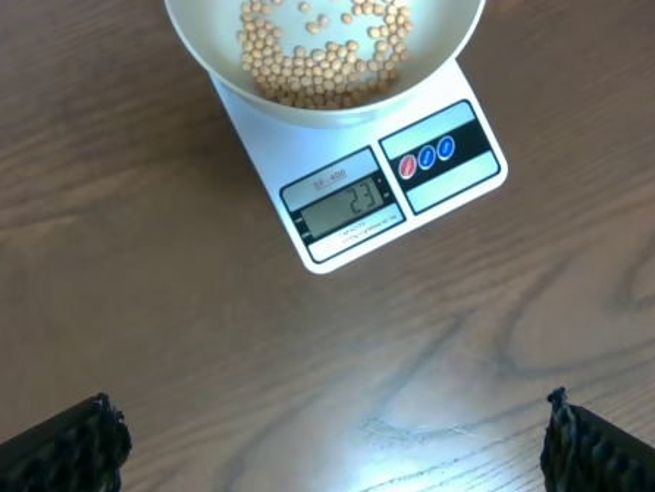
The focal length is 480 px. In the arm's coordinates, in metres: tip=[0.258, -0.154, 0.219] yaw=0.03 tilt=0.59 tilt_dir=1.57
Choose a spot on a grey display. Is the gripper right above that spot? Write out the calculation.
Grey display: pixel (357, 200)
Where the gripper would land: (330, 359)
Error right in the image ≈ 0.016 m
Error up in the image ≈ 0.104 m
Image right, in the arm's axes = (cos(yaw), sin(yaw)) = (cos(0.03), sin(0.03)) = (1.000, 0.030)
Image up, in the arm's axes = (-sin(yaw), cos(yaw)) = (-0.030, 1.000)
Move = error right × image right + error up × image up = 0.016 × (1.000, 0.030) + 0.104 × (-0.030, 1.000) = (0.013, 0.104) m
Goal = tip + move = (0.258, -0.154) + (0.013, 0.104) = (0.271, -0.050) m
Distance to move = √(0.013² + 0.104²) = 0.105 m
Lined up (within 0.02 m)? 0.105 ≥ 0.02, so no
